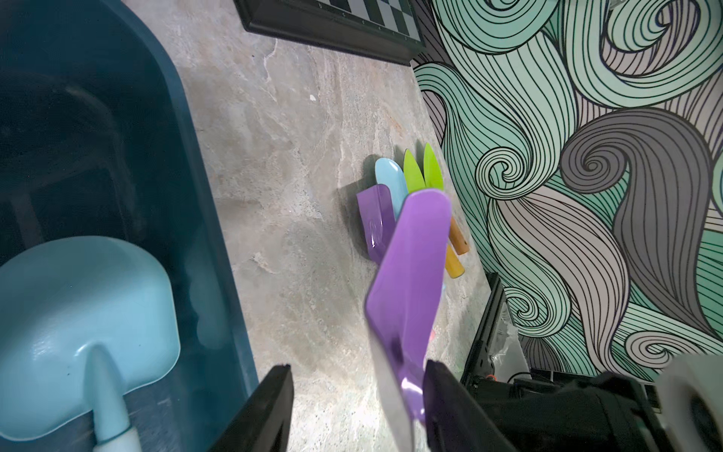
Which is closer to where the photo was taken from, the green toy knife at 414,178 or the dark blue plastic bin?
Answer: The dark blue plastic bin
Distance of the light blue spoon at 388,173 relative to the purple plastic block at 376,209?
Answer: Roughly 58 millimeters
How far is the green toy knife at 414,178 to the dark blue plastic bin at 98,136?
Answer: Roughly 352 millimeters
